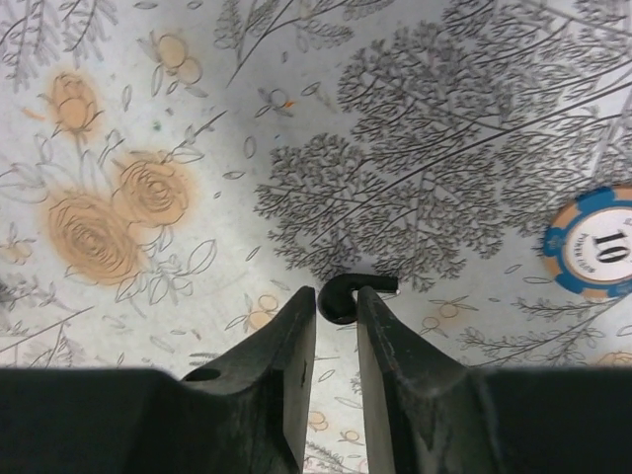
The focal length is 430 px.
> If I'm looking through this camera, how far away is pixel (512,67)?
approximately 116 mm
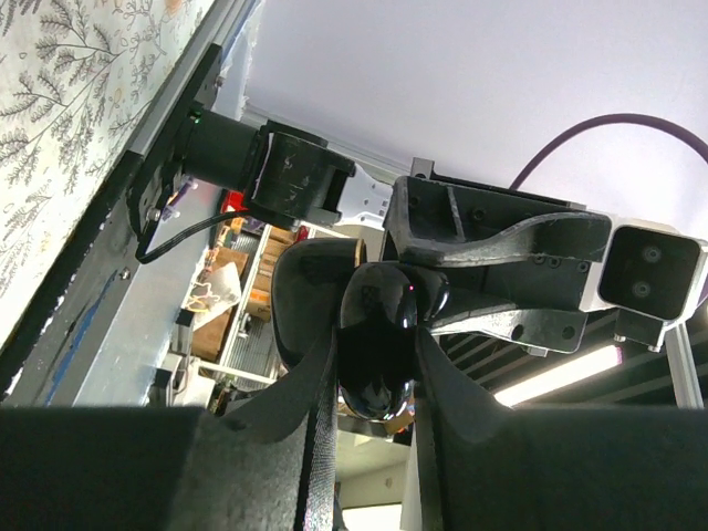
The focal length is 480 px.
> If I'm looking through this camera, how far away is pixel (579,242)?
approximately 209 mm
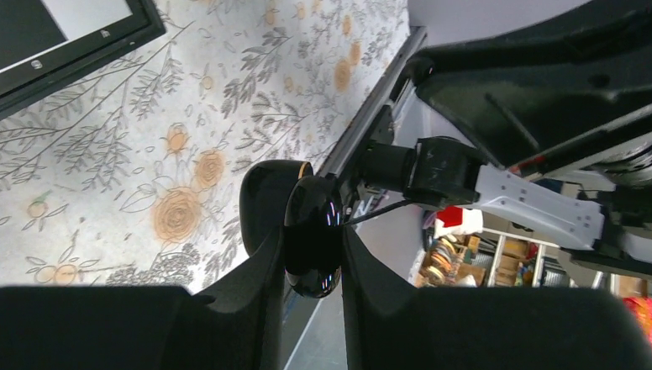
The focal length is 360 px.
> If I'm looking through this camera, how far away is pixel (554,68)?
approximately 170 mm
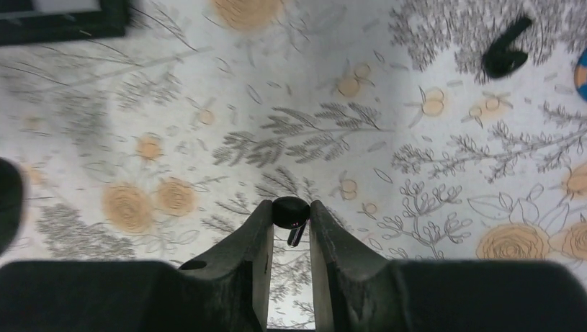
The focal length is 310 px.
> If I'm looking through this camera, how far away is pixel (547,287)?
approximately 31 mm
